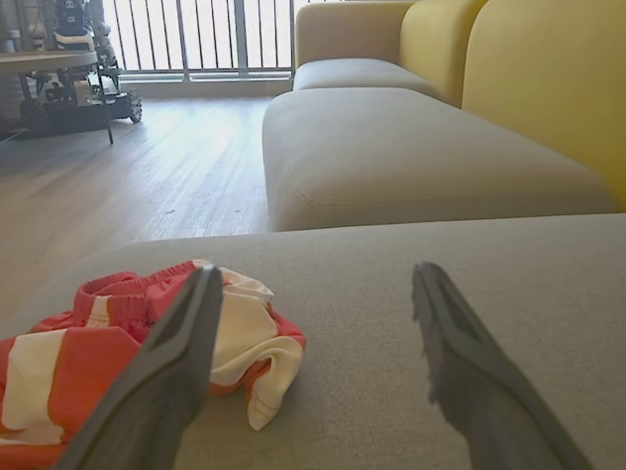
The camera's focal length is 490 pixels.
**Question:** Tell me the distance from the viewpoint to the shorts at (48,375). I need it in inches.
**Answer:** Approximately 10.5 inches.

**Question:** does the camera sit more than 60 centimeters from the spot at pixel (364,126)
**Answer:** Yes

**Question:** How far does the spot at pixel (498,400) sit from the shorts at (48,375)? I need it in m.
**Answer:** They're about 0.269 meters apart.

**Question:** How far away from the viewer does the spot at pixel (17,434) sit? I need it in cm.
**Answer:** Roughly 25.9 centimeters.

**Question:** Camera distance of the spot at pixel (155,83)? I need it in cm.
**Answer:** Roughly 399.1 centimeters.

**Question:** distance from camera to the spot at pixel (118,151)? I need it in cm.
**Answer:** Roughly 244.8 centimeters from the viewpoint.

